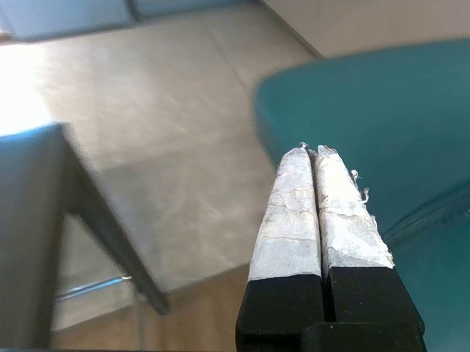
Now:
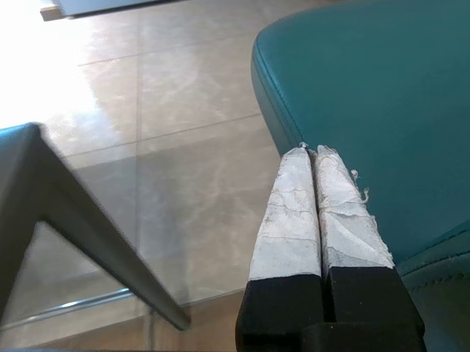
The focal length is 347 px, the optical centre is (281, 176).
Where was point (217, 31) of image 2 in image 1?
[172, 54]
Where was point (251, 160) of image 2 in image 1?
[213, 168]
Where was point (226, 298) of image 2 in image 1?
[199, 285]
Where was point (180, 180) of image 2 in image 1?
[148, 188]
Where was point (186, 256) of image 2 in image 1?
[160, 252]
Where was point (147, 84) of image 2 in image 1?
[108, 104]
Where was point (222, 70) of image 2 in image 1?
[180, 90]
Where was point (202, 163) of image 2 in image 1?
[168, 173]
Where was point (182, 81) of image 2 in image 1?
[142, 101]
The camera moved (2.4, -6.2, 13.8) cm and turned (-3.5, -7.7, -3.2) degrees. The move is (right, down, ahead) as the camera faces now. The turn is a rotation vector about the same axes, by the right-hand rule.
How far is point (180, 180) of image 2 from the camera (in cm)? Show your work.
In image 1: (148, 188)
Lens distortion: small
Without the rotation = (148, 188) rotated by (3.5, 7.7, 3.2) degrees = (199, 161)
Shift in x = 199 − 180 = 19 px
Pixels from centre = 199 − 281 = -82 px
Depth = (focal length × move right − pixels from centre × move ahead) / shift = (347 × 2.4 − (-82) × 13.8) / 19 = (832.8 − (-1131.6)) / 19 = 1964.4 / 19 = 103.4 cm
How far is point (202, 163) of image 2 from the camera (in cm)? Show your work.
In image 1: (168, 173)
Lens distortion: small
Without the rotation = (168, 173) rotated by (3.5, 7.7, 3.2) degrees = (218, 147)
Shift in x = 218 − 202 = 16 px
Pixels from centre = 218 − 281 = -63 px
Depth = (focal length × move right − pixels from centre × move ahead) / shift = (347 × 2.4 − (-63) × 13.8) / 16 = (832.8 − (-869.4)) / 16 = 1702.2 / 16 = 106.4 cm
